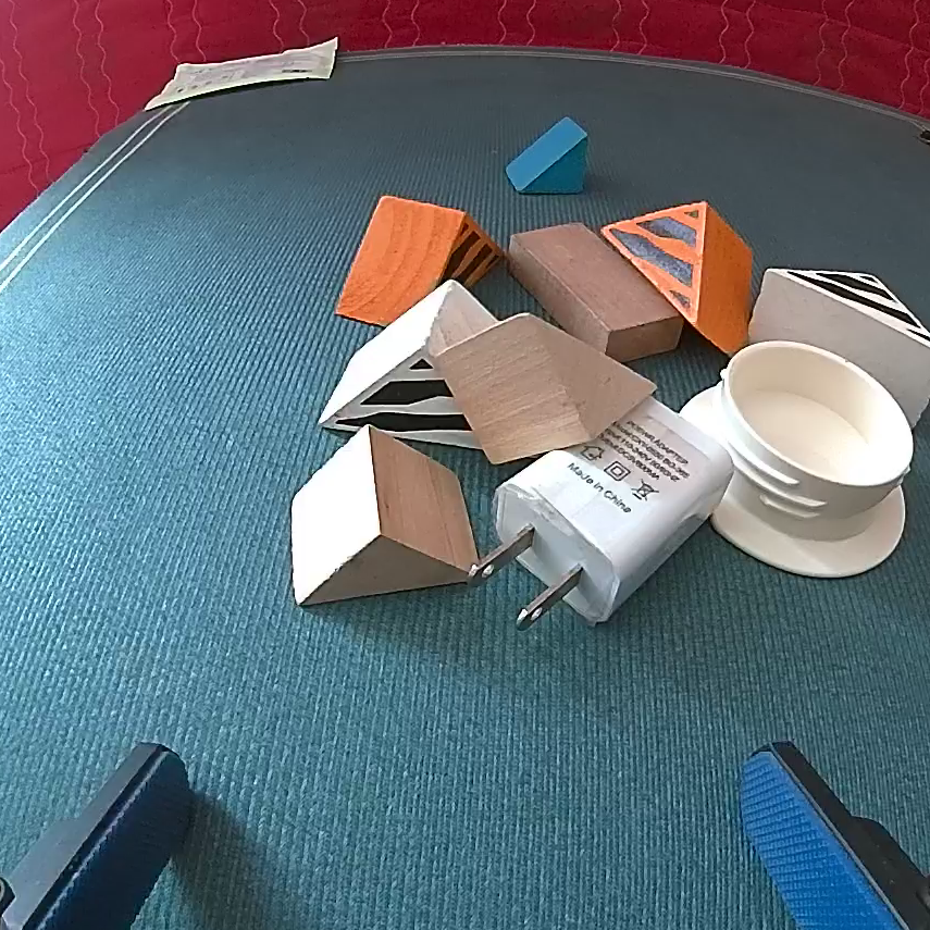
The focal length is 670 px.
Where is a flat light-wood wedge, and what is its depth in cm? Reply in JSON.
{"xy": [536, 384], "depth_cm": 12.8}
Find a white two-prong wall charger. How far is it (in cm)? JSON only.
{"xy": [612, 515], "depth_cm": 12.0}
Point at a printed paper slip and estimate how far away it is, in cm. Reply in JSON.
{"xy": [248, 74], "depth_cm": 39.2}
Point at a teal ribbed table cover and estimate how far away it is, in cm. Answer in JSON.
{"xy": [466, 716], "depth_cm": 12.0}
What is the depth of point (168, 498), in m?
0.152
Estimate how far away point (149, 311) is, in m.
0.203
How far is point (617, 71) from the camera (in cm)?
39.7
